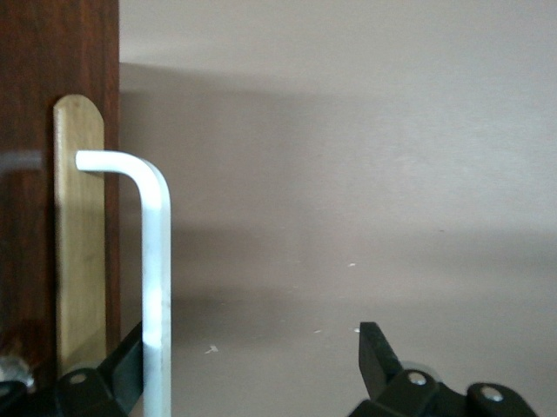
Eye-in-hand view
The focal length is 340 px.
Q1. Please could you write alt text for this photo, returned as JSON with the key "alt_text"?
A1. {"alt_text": "A curved silver handle on a pale wooden plate, mounted on a dark brown wood-grain panel, with black gripper fingers at the bottom and a shiny greyish-beige surface behind."}

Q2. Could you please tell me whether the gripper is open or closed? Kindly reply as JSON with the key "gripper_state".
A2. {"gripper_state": "open"}

Q3. How much farther than the handle bar at column 157, row 260 is the point at column 519, row 365 from the camera, in mm?
A3. 144

Q4. does the point at column 332, row 70 exceed 100 millimetres in distance from the camera
True or false?
A4. true

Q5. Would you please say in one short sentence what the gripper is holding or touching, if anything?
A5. The gripper isn't holding anything, though its left finger is close to the metal handle and may be touching it.

